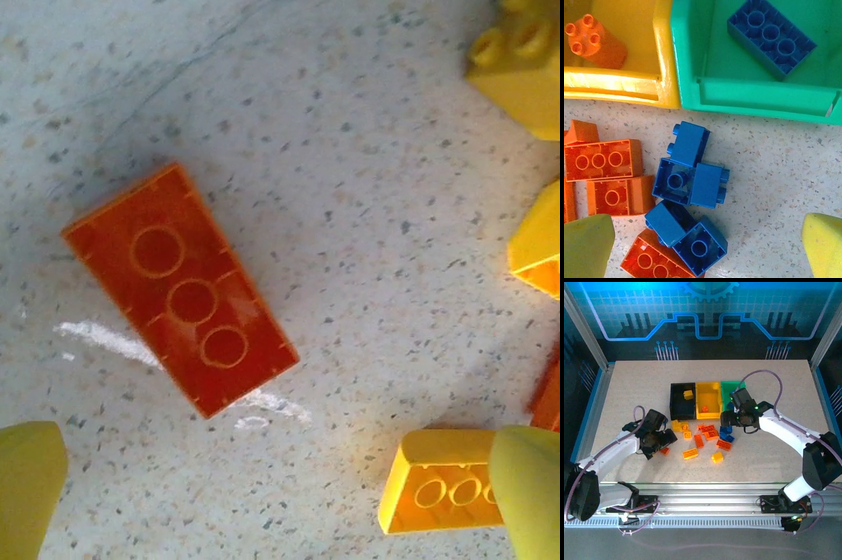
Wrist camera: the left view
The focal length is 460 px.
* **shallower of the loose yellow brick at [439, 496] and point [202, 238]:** point [202, 238]
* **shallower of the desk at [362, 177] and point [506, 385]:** desk at [362, 177]
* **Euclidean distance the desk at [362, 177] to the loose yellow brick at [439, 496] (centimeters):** 12.0
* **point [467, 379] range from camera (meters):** 0.180
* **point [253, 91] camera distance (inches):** 4.8
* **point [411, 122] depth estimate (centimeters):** 13.8
